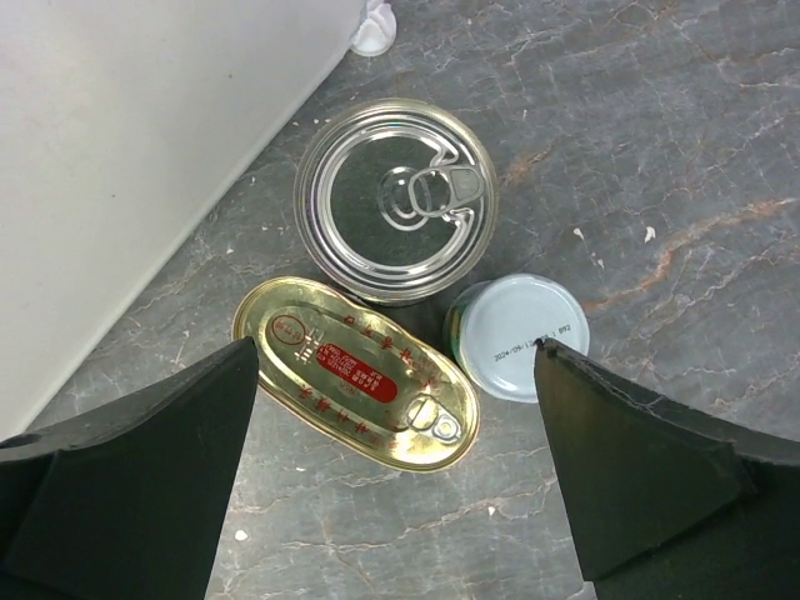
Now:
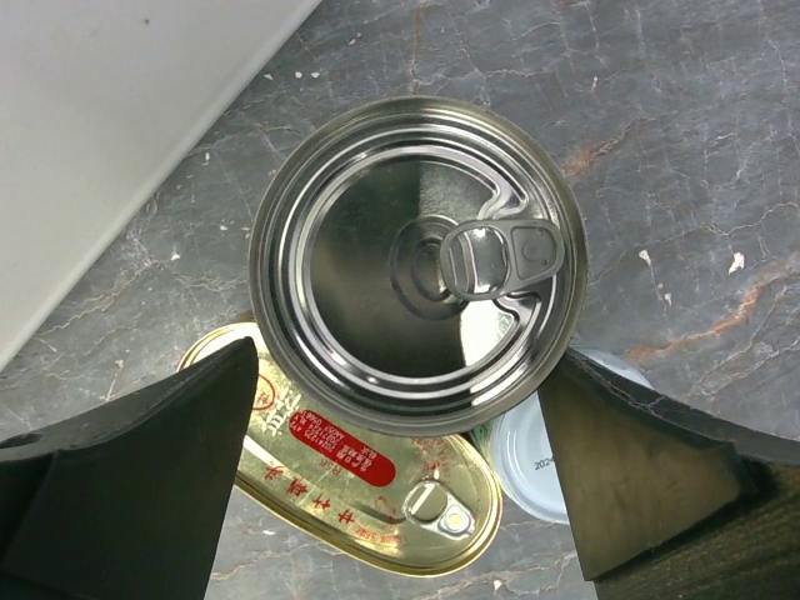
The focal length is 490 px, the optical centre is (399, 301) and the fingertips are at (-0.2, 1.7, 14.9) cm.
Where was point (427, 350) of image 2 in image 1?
[404, 248]
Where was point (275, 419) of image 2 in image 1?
[306, 351]
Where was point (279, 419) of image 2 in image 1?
[308, 351]
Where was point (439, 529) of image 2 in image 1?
[433, 435]
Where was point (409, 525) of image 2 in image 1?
[410, 433]
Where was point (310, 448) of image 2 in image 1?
[332, 373]
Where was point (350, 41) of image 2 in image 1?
[351, 98]
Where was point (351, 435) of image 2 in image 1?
[362, 362]
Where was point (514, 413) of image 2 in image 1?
[474, 317]
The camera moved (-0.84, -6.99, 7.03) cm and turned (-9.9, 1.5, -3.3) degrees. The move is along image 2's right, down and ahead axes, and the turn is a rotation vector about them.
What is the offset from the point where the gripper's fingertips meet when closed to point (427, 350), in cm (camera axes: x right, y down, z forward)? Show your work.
Match in image 1: (404, 248)
Lens distortion: small
Corrected for the turn = (404, 248) rotated by (9.9, -1.5, 3.3) degrees = (397, 160)
Shift in y = 160 - 350 = -190 px
Pixels from centre = 160 - 301 = -141 px
Depth = (focal length * move down - pixels from centre * move ahead) / shift = (490 * (-6.99) - (-141) * 7.03) / (-190) = (-3425.1 - (-991.23)) / (-190) = -2433.87 / (-190) = 12.8 cm
Right of the camera = (x - centre x) * depth / focal length = (427 - 399) * 12.8 / 490 = 0.7 cm
Down from the camera = (y - centre y) * depth / focal length = (350 - 301) * 12.8 / 490 = 1.3 cm
From the fingertips = (right, down, depth) - fingertips = (0.7, 1.3, 12.8) - (-0.2, 1.7, 14.9) = (0.9, -0.4, -2.1) cm
Between the fingers? no
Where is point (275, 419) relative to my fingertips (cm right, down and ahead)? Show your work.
Match in image 1: (306, 351)
Lens distortion: small
Corrected for the turn = (306, 351) rotated by (9.9, -1.5, 3.3) degrees = (292, 260)
Shift in y = 260 - 419 = -159 px
Pixels from centre = 260 - 301 = -41 px
Depth = (focal length * move down - pixels from centre * move ahead) / shift = (490 * (-6.99) - (-41) * 7.03) / (-159) = (-3425.1 - (-288.23)) / (-159) = -3136.87 / (-159) = 19.7 cm
Right of the camera = (x - centre x) * depth / focal length = (275 - 399) * 19.7 / 490 = -5.0 cm
Down from the camera = (y - centre y) * depth / focal length = (419 - 301) * 19.7 / 490 = 4.7 cm
From the fingertips = (right, down, depth) - fingertips = (-5.0, 4.7, 19.7) - (-0.2, 1.7, 14.9) = (-4.8, 3.0, 4.8) cm
Between the fingers? no
